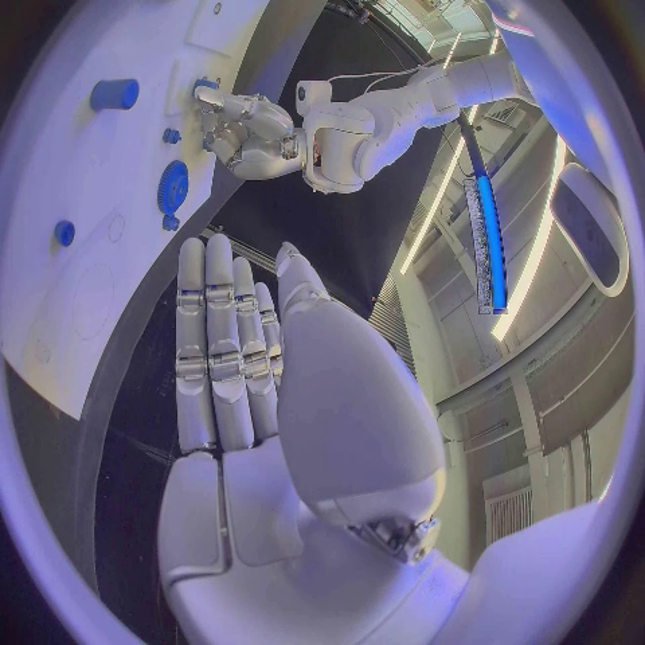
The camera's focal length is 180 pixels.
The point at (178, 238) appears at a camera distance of 26.9 centimetres.
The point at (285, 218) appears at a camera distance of 101.7 centimetres.
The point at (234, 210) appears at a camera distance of 90.1 centimetres.
